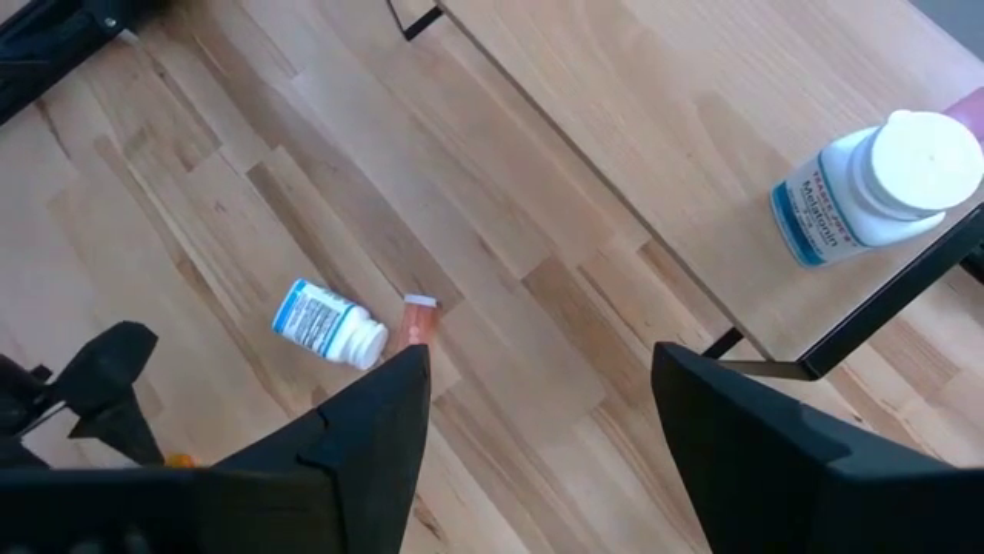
Along the gripper's pointing direction, how far is the fingertip plane from the white bottle at (x=869, y=191), in inches? Tell me briefly.
About 3.9 in, forward only.
Give the two-axis move, ignoring depth, that centers the gripper on the white bottle at (x=869, y=191). I need it in inches. Answer in a sentence.
5.3 in right and 0.8 in up should do it.
